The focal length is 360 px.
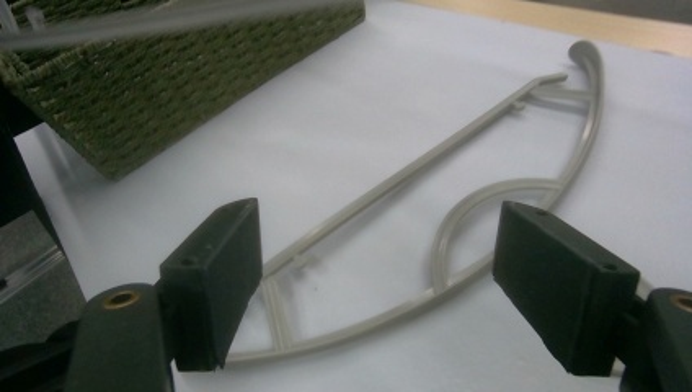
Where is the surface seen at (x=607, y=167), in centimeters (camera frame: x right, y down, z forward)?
(19.5, -2.1, 26.1)

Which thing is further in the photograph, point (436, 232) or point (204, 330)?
point (436, 232)

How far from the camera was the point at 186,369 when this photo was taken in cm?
7.2

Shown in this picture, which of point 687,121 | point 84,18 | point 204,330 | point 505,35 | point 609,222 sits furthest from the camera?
point 84,18

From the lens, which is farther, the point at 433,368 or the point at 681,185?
the point at 681,185

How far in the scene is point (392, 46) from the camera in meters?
0.424

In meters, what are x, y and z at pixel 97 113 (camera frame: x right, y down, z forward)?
(-0.230, -0.076, 0.325)

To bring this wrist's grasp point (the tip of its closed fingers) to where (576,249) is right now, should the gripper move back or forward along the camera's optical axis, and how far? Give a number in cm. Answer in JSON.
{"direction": "back", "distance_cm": 4.0}

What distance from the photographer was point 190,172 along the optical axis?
35.2 cm

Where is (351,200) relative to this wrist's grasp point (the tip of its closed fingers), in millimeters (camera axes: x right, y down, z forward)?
(-4, -3, 177)

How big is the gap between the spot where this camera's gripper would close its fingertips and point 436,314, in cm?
13.6

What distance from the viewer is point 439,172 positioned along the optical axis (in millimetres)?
290

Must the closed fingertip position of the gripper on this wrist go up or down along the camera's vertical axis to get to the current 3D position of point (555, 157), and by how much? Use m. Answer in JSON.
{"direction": "up", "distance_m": 0.036}

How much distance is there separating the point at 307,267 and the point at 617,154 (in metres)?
0.248

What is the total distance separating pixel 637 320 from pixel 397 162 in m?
0.246

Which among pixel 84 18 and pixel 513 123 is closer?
pixel 513 123

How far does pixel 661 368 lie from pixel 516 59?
371 mm

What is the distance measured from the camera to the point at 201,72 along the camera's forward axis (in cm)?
37.0

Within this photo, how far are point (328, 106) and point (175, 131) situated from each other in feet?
0.548

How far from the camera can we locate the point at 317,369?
0.214 m

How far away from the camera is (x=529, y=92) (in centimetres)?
32.0

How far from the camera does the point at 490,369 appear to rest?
19.5cm

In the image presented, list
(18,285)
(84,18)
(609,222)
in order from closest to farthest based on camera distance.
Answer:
1. (609,222)
2. (84,18)
3. (18,285)

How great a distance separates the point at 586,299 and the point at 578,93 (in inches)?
11.63

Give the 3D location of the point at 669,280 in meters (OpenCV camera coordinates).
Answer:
(0.189, 0.049, 0.205)

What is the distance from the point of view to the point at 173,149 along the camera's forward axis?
38.0 cm

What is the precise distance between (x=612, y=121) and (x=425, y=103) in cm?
15.5
